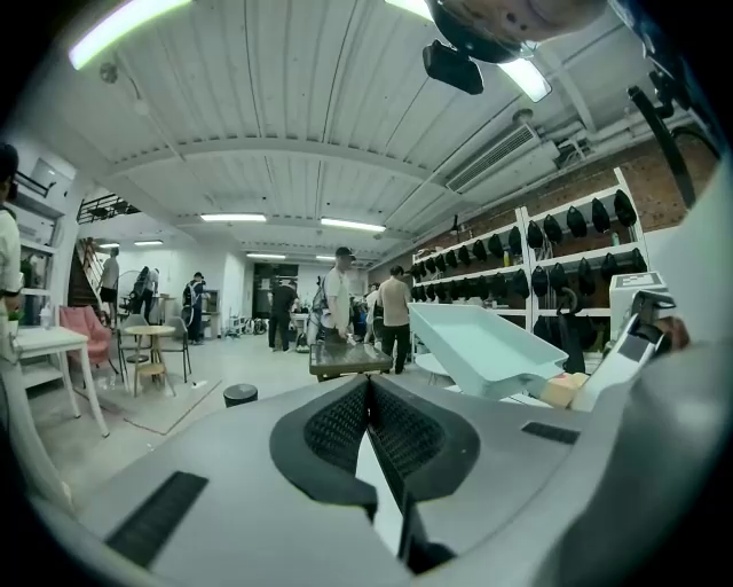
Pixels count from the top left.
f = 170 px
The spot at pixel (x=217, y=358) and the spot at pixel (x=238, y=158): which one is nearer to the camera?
The spot at pixel (x=238, y=158).
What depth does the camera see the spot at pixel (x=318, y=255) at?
Approximately 17.4 feet.
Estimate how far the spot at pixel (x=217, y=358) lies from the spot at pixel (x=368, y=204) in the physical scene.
Approximately 14.0 feet.
